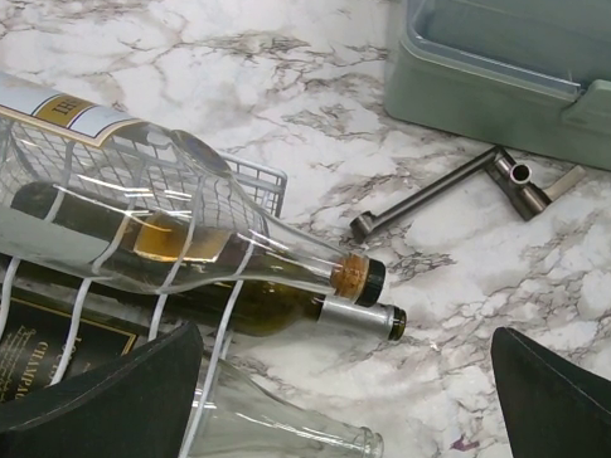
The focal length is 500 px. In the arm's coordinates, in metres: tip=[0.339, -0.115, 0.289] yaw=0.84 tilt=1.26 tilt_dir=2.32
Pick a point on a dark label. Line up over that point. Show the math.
Dark label: pixel (27, 359)
Where the gripper would land: (279, 412)
Error right in the picture ≈ -0.145 m
Error up in the picture ≈ 0.020 m
Picture right, in the arm's axes = (cos(yaw), sin(yaw)) = (cos(0.84), sin(0.84)) = (0.667, 0.745)
Picture up, in the arm's axes = (-sin(yaw), cos(yaw)) = (-0.745, 0.667)
Move = error right × picture right + error up × picture up = -0.145 × (0.667, 0.745) + 0.020 × (-0.745, 0.667) = (-0.112, -0.095) m
Goal = tip + move = (0.339, -0.115) + (-0.112, -0.095) = (0.227, -0.210) m
Length of the move = √((-0.112)² + (-0.095)²) = 0.147 m
Lined up already (within 0.02 m)? 0.147 ≥ 0.02, so no
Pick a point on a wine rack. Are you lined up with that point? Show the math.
Wine rack: pixel (265, 183)
Where the gripper would land: (279, 412)
Error right in the picture ≈ -0.024 m
Error up in the picture ≈ 0.130 m
Picture right, in the arm's axes = (cos(yaw), sin(yaw)) = (cos(0.84), sin(0.84)) = (0.667, 0.745)
Picture up, in the arm's axes = (-sin(yaw), cos(yaw)) = (-0.745, 0.667)
Move = error right × picture right + error up × picture up = -0.024 × (0.667, 0.745) + 0.130 × (-0.745, 0.667) = (-0.113, 0.069) m
Goal = tip + move = (0.339, -0.115) + (-0.113, 0.069) = (0.226, -0.046) m
Length of the move = √((-0.113)² + 0.069²) = 0.132 m
Lined up (within 0.02 m)? 0.132 ≥ 0.02, so no
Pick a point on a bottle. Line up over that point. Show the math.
Bottle: pixel (45, 154)
Where the gripper would land: (279, 412)
Error right in the picture ≈ -0.127 m
Error up in the picture ≈ 0.100 m
Picture right, in the arm's axes = (cos(yaw), sin(yaw)) = (cos(0.84), sin(0.84)) = (0.667, 0.745)
Picture up, in the arm's axes = (-sin(yaw), cos(yaw)) = (-0.745, 0.667)
Move = error right × picture right + error up × picture up = -0.127 × (0.667, 0.745) + 0.100 × (-0.745, 0.667) = (-0.159, -0.028) m
Goal = tip + move = (0.339, -0.115) + (-0.159, -0.028) = (0.180, -0.143) m
Length of the move = √((-0.159)² + (-0.028)²) = 0.161 m
Lined up already (within 0.02 m)? 0.161 ≥ 0.02, so no
